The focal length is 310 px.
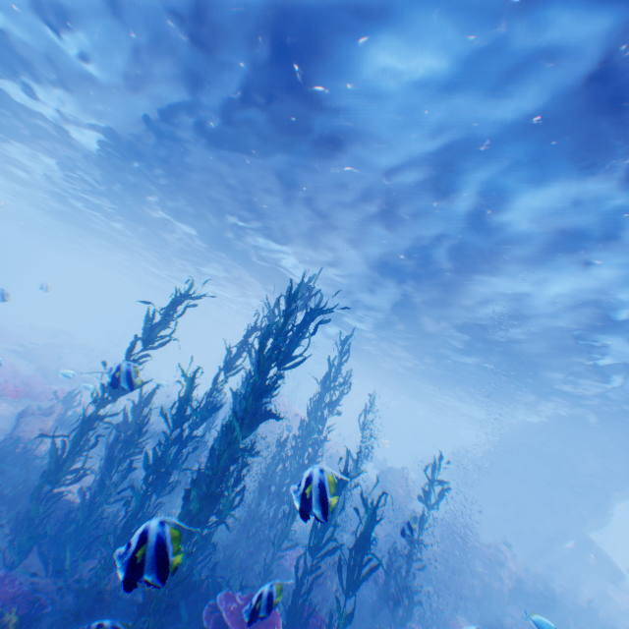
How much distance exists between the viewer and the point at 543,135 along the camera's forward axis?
665 centimetres

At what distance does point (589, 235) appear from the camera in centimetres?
846

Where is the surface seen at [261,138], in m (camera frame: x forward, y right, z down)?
(10.09, -1.69, -5.66)

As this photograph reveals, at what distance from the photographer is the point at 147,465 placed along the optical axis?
6.75 m

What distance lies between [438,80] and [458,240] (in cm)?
538

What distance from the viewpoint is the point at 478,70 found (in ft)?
19.9

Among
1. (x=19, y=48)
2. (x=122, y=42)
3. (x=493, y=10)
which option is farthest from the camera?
(x=19, y=48)

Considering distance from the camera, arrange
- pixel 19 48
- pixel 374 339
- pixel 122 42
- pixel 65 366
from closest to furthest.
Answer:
pixel 122 42
pixel 19 48
pixel 374 339
pixel 65 366

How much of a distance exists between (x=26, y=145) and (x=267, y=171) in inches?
684

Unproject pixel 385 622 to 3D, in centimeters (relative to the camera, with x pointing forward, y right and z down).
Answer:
(998, 226, 978)

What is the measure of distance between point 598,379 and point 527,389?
20.4 ft

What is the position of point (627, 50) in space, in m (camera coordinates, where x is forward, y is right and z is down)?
(5.02, 5.00, -4.21)

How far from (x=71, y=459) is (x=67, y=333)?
41046mm

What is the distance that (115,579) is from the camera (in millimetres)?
7258

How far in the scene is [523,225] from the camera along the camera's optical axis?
9.05 metres

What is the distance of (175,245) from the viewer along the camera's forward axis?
80.4 ft

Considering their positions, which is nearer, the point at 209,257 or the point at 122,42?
the point at 122,42

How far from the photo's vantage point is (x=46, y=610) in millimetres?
5887

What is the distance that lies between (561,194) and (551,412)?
2358 cm

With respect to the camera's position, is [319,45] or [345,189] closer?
[319,45]

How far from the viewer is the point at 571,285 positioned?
1053 centimetres

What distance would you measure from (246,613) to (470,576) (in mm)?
17269

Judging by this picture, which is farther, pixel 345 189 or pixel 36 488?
pixel 345 189
